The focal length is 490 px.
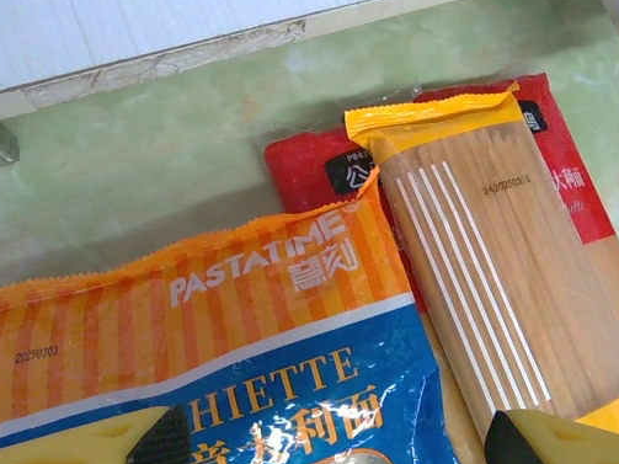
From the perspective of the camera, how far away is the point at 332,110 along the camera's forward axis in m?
0.276

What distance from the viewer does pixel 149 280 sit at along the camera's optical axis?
207 mm

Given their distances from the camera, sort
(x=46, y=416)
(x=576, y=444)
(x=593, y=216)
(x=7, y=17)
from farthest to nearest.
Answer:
1. (x=593, y=216)
2. (x=7, y=17)
3. (x=46, y=416)
4. (x=576, y=444)

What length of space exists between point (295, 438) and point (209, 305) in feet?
0.199

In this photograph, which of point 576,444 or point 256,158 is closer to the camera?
point 576,444

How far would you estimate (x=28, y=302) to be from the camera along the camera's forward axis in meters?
0.202

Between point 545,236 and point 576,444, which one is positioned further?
point 545,236

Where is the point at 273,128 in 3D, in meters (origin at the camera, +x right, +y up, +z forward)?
(-0.019, 0.056, 0.268)

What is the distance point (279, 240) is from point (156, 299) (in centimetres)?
5.6

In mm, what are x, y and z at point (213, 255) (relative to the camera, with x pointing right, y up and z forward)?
(-40, -10, 206)

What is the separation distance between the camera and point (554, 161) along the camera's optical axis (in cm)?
25.0

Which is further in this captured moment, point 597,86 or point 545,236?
point 597,86

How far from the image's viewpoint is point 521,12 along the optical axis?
317mm

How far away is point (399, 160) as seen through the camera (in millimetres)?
214

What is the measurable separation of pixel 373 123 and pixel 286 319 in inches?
4.08

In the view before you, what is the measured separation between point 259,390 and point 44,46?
155mm

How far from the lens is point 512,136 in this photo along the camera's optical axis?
0.745 feet

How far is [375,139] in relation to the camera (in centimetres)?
22.2

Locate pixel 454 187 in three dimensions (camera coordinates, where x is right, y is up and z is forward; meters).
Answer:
(0.063, 0.019, 0.209)

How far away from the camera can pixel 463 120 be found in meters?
0.225

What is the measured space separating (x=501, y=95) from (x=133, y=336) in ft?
0.661

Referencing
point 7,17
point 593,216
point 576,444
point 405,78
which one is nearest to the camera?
point 576,444

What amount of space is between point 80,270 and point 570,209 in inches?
9.61
